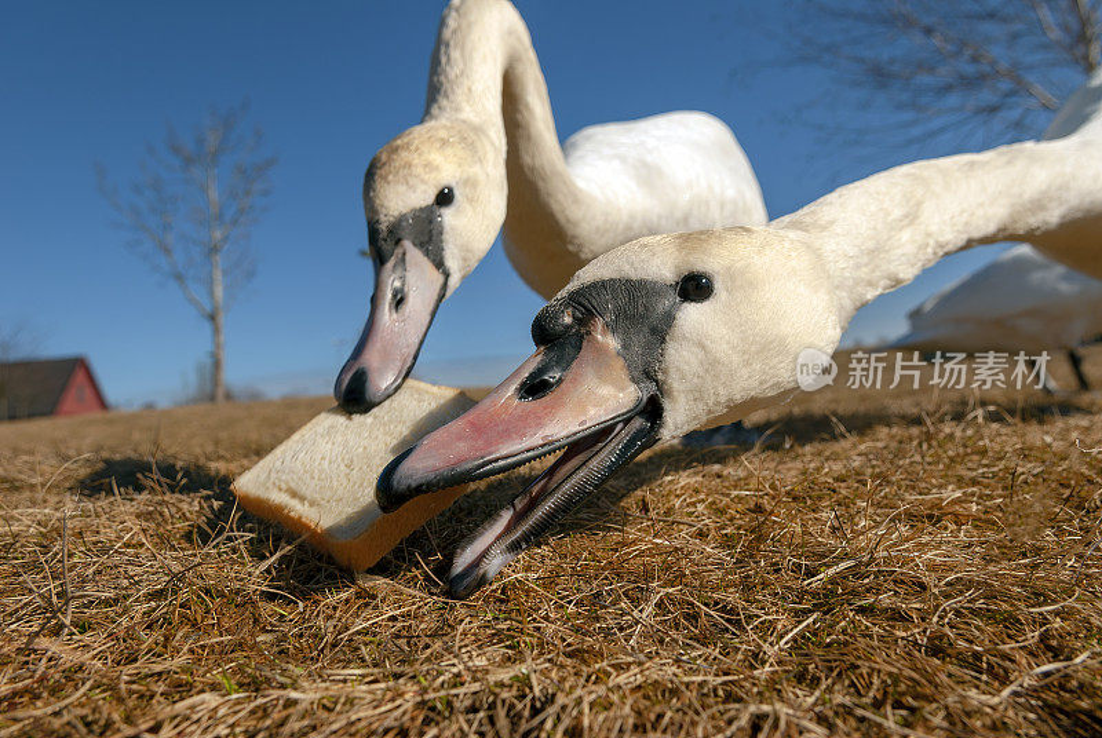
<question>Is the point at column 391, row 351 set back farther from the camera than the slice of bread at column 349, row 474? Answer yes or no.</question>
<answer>yes</answer>
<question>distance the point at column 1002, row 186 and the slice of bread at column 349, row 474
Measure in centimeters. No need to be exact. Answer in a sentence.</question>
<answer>The straight-line distance between the point at column 1002, row 186 and the slice of bread at column 349, row 474 is 36cm.</answer>
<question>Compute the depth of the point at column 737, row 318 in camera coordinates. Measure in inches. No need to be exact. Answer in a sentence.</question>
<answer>From the viewpoint of this photo, the point at column 737, row 318 is 10in away.</answer>
